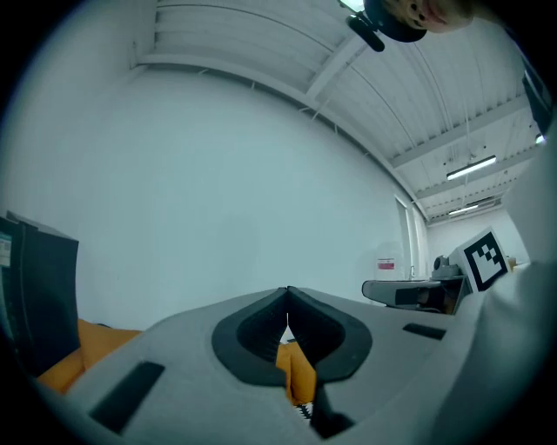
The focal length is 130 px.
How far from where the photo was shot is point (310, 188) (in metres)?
0.96

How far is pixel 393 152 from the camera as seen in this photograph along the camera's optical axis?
173.4 cm

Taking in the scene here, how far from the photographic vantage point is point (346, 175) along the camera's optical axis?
1.27 m

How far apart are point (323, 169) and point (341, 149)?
0.57 metres

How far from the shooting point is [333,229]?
990 millimetres

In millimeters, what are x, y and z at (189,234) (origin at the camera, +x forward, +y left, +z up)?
(550, 440, -52)

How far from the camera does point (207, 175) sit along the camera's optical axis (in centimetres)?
64.2

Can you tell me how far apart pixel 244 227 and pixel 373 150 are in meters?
2.12

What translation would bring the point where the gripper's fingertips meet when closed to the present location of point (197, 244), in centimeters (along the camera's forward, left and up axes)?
(45.0, 40.6, -4.8)

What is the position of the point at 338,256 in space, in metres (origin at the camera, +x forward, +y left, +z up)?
(0.960, -0.441, -0.261)

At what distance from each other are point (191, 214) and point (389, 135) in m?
2.58

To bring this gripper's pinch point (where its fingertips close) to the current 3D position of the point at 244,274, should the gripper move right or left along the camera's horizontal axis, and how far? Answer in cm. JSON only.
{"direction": "left", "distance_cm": 19.5}

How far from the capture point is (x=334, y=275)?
0.90m

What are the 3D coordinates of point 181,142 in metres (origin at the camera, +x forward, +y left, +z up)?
(0.596, 0.593, 0.476)

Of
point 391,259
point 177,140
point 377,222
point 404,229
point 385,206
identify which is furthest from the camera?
point 404,229

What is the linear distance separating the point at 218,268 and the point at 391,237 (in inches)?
81.86

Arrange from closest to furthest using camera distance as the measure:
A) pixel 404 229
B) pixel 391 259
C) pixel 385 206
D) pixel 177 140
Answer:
1. pixel 177 140
2. pixel 391 259
3. pixel 385 206
4. pixel 404 229

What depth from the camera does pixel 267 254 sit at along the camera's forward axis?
708mm

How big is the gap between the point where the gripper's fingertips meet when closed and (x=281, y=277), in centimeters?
65.7

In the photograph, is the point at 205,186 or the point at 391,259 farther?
the point at 391,259

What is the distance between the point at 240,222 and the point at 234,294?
14.34 inches

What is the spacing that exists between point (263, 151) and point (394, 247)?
1.41 m

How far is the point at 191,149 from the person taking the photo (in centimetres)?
61.8

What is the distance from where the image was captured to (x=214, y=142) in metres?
0.69

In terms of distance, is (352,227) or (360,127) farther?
(360,127)

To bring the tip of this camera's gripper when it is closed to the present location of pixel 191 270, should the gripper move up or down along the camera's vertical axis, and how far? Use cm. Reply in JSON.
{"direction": "down", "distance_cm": 16.7}

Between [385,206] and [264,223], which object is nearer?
[264,223]
